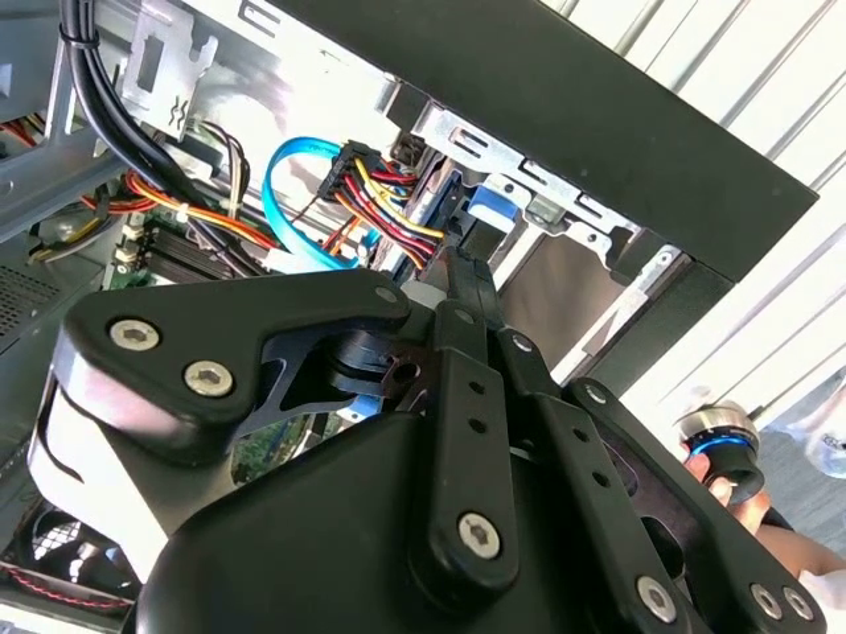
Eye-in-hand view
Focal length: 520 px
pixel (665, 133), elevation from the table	0.18 m
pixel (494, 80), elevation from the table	0.18 m
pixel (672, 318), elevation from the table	0.18 m
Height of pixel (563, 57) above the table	0.18 m
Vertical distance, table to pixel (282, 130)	0.00 m
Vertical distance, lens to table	0.34 m
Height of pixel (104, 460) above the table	0.29 m
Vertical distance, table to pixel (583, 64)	0.18 m
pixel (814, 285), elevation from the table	0.00 m
